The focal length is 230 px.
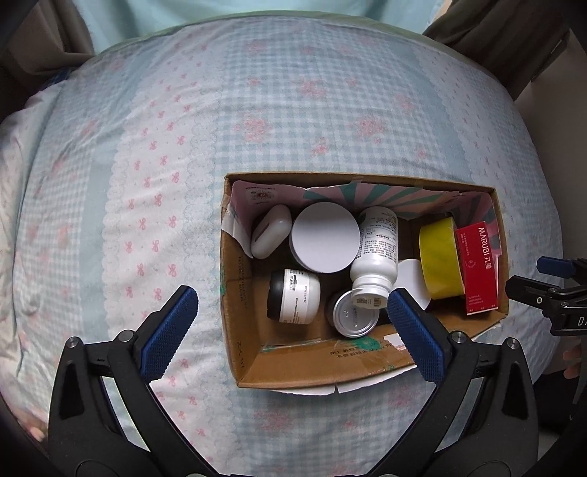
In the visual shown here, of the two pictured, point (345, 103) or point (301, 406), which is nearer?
point (301, 406)

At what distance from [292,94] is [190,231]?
251mm

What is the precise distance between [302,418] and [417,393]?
0.567ft

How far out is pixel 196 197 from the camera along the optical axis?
0.876 ft

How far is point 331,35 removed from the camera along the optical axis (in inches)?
13.98

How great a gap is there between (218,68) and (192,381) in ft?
1.609

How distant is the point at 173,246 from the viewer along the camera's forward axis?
0.251 m

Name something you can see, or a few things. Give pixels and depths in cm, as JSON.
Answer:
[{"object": "red MARUBI carton", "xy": [479, 267], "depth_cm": 19.0}, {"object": "silver-lidded jar", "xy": [354, 317], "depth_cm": 21.6}, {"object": "small white case", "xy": [271, 235], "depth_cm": 22.0}, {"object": "white pill bottle", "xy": [378, 250], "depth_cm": 20.6}, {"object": "large white-lidded jar", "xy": [325, 236], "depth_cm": 21.4}, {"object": "blue checked bedspread", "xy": [256, 109], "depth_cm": 30.1}]

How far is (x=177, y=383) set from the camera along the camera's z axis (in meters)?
0.211

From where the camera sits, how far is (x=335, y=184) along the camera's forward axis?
0.194m

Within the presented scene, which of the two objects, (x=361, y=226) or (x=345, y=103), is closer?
(x=361, y=226)

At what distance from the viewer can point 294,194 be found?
0.674 feet

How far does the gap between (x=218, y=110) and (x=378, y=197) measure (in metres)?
0.258

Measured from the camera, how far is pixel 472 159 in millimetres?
320

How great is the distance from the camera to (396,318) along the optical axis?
4.02 inches

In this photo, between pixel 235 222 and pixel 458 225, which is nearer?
pixel 235 222

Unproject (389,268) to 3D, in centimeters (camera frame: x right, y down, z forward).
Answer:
(8.8, 4.0, 19.5)

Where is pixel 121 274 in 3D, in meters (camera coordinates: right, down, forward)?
(-0.234, 0.068, 0.236)
